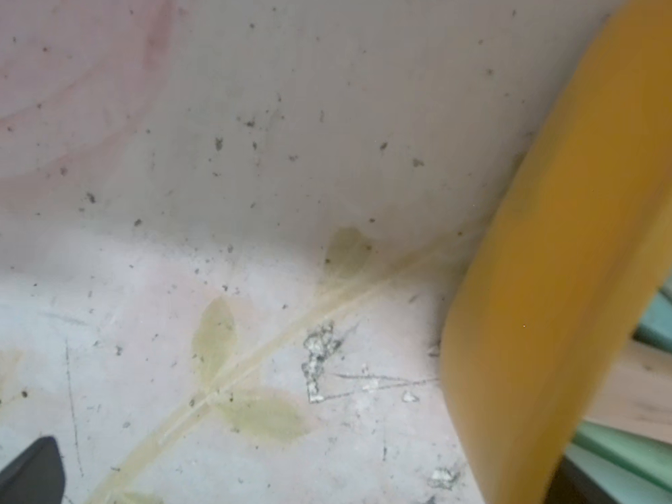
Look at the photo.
**lateral delta fingertips to the beige fruit knife @ (x=662, y=399)
[1] right: 8.6cm
[2] left: 8.6cm**
1

**tcp to the beige fruit knife @ (x=662, y=399) along the approach axis, how far
[1] 1.2cm
[2] 2.4cm**
1

